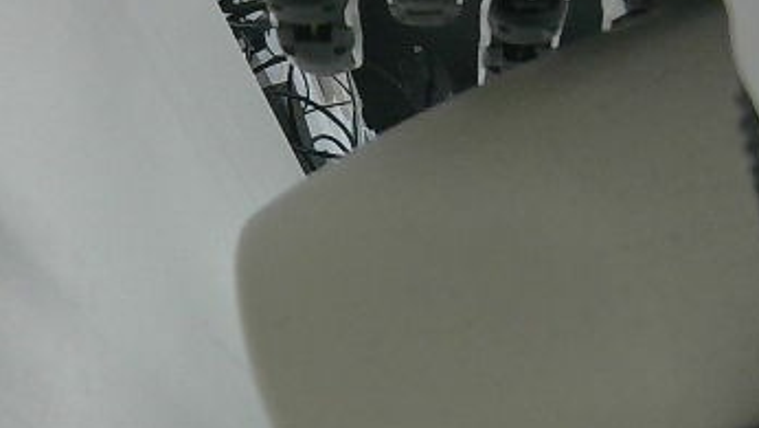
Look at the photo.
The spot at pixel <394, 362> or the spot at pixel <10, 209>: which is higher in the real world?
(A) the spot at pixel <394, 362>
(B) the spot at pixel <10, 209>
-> (A) the spot at pixel <394, 362>
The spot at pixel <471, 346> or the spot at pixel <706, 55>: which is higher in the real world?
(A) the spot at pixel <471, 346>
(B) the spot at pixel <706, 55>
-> (B) the spot at pixel <706, 55>
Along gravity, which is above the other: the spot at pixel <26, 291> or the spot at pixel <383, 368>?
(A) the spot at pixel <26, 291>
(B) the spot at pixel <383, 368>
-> (B) the spot at pixel <383, 368>
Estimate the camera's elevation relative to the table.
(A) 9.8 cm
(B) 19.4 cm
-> (B) 19.4 cm
